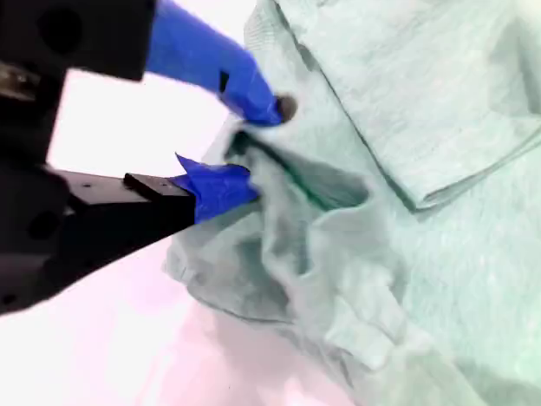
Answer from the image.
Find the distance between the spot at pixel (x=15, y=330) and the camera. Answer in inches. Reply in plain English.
Along the camera's viewing axis, the spot at pixel (x=15, y=330) is 10.7 inches out.
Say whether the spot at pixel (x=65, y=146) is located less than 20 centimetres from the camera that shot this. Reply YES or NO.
NO.
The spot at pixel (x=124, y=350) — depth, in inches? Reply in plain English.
The camera is separated from the spot at pixel (x=124, y=350) by 7.7 inches.
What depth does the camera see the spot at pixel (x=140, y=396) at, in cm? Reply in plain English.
The spot at pixel (x=140, y=396) appears at a camera distance of 18.4 centimetres.
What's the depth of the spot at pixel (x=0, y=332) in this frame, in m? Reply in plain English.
From where the picture was taken, the spot at pixel (x=0, y=332) is about 0.285 metres away.
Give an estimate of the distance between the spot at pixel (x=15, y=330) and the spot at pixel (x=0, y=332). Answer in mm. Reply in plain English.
The segment joining the spot at pixel (x=15, y=330) and the spot at pixel (x=0, y=332) has a length of 23 millimetres.
